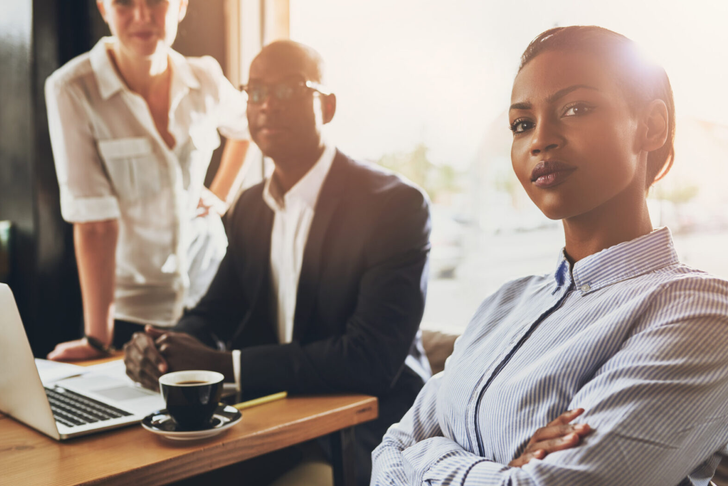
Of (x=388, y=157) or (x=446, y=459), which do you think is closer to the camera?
(x=446, y=459)

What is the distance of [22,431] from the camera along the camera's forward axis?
3.75ft

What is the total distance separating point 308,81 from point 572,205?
46.2 inches

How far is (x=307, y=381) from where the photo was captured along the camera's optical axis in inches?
55.2

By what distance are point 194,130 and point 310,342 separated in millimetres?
974

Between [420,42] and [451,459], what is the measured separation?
1.76 metres

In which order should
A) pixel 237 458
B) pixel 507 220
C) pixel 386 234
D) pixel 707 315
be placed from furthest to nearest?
pixel 507 220 → pixel 386 234 → pixel 237 458 → pixel 707 315

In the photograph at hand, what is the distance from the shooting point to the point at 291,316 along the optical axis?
1.92m

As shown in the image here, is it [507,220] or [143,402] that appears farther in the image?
[507,220]

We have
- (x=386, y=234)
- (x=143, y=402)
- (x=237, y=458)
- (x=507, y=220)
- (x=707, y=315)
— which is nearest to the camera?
(x=707, y=315)

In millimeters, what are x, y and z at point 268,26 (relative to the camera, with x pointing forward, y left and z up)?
(2481, 391, 884)

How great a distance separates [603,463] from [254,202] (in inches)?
60.7

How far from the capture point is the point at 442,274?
2461 millimetres

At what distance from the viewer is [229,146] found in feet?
7.71

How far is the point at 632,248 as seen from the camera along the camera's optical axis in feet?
2.96

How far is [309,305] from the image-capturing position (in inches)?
68.7

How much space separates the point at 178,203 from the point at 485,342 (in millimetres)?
1457

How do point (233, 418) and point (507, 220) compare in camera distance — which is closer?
point (233, 418)

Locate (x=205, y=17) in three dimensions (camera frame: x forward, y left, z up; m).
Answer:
(2.33, 0.61, 0.87)

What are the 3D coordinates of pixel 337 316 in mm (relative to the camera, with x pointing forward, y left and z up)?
(1713, 75, -206)

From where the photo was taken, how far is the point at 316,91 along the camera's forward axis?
74.8 inches

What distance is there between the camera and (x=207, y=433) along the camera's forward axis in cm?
106

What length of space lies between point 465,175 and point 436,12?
615 mm
